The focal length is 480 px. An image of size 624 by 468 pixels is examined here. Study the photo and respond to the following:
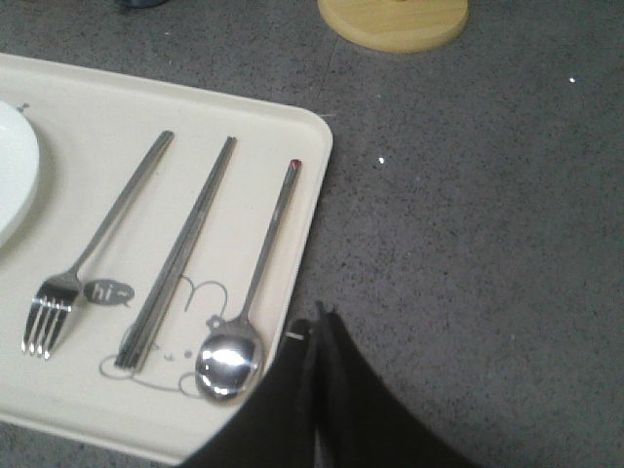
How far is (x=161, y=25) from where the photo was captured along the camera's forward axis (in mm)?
460

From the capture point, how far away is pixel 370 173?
36.9 cm

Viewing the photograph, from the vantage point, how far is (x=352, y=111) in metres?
0.41

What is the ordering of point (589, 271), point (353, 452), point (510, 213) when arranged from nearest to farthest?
point (353, 452) → point (589, 271) → point (510, 213)

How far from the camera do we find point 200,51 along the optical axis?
1.450ft

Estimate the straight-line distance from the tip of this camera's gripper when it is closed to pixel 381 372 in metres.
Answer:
0.18

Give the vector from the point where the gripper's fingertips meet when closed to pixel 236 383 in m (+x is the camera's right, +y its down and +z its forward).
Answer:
(-0.044, 0.059, 0.156)

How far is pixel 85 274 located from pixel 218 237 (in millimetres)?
87

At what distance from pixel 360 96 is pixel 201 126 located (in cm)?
13.8

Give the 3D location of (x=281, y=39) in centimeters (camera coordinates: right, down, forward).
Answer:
(-2.6, -17.3, 45.6)

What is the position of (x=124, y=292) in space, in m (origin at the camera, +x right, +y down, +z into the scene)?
(-0.117, 0.044, 0.304)

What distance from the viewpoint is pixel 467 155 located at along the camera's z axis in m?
0.38

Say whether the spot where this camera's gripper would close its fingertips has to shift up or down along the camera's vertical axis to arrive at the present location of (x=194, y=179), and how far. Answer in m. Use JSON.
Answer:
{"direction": "up", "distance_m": 0.064}

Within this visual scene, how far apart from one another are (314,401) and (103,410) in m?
0.22

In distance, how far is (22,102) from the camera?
0.39 metres

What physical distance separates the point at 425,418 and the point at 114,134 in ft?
0.99

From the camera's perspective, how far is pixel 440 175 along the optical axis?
1.213 feet

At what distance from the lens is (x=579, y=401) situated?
280 mm

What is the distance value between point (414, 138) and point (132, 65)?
10.02 inches

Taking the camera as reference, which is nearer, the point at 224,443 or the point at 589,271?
the point at 224,443

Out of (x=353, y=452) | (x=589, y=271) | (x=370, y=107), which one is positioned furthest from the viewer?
(x=370, y=107)

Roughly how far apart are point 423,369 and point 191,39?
13.90 inches

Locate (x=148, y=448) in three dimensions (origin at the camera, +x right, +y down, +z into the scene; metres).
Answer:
(-0.084, 0.118, 0.254)

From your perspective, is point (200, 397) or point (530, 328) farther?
point (530, 328)

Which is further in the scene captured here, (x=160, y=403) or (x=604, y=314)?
(x=604, y=314)

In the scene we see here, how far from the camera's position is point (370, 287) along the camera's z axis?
0.32m

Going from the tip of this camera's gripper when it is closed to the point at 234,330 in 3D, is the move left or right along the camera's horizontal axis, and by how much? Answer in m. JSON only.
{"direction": "left", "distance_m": 0.047}
